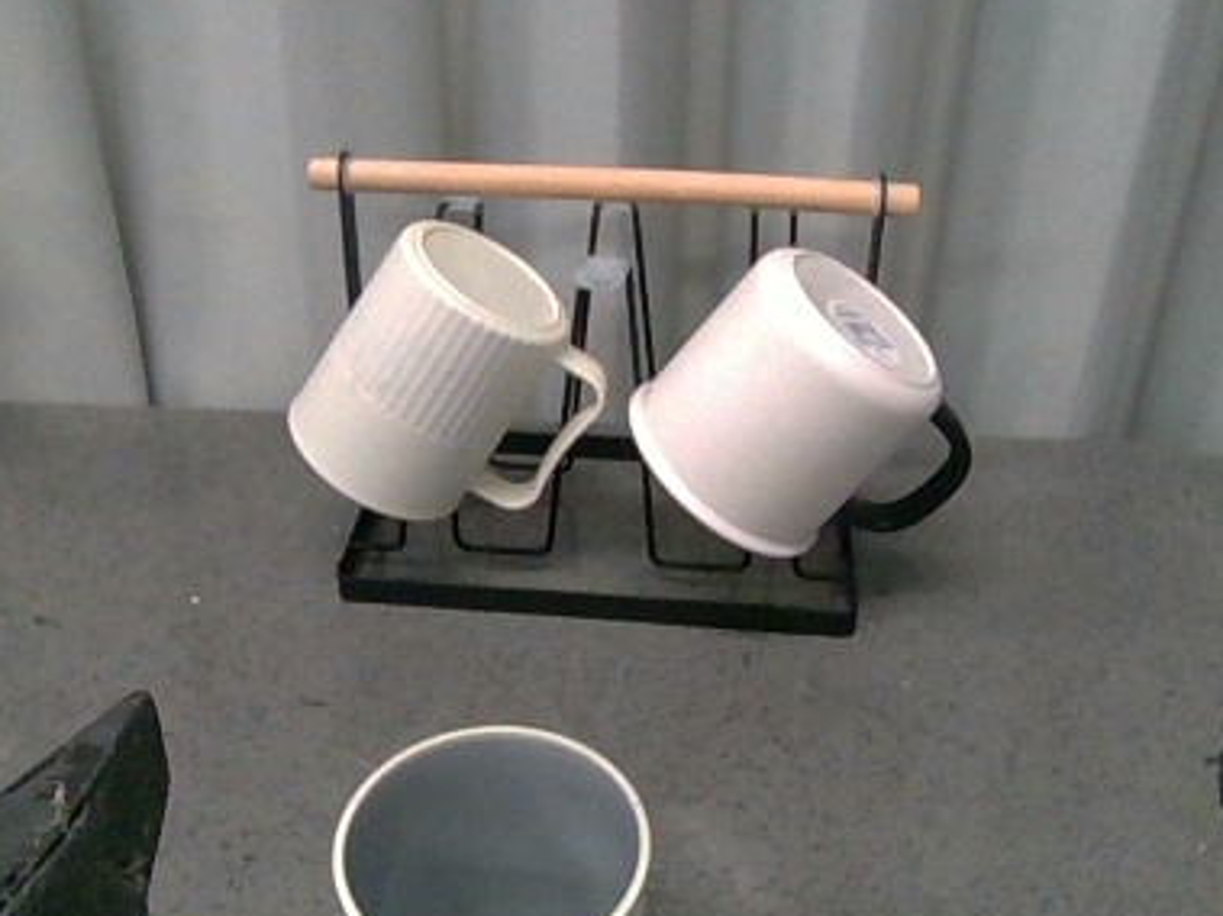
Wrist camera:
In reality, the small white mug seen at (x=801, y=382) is 110 mm wide.
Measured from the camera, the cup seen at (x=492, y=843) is 384 mm away.
